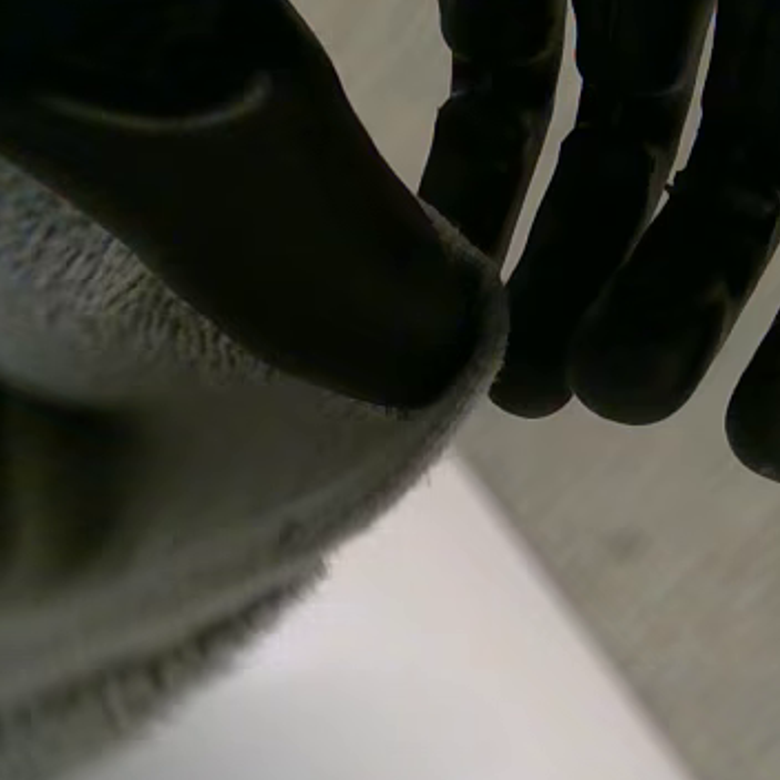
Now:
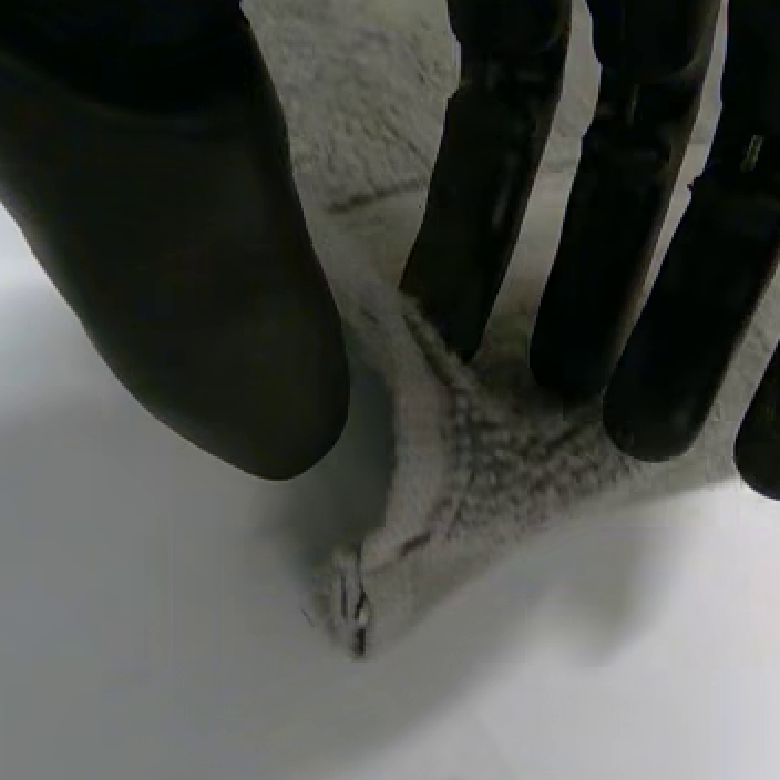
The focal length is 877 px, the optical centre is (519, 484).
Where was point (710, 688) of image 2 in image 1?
out of view
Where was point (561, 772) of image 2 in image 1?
out of view
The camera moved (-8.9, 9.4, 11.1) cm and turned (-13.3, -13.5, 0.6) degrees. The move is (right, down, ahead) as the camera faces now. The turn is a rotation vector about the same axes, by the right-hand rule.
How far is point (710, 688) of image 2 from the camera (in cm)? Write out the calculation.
Match in image 1: out of view, so can't triangulate
Depth ≈ 16.8 cm
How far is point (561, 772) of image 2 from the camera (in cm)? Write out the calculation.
Match in image 1: out of view, so can't triangulate
Depth ≈ 14.1 cm
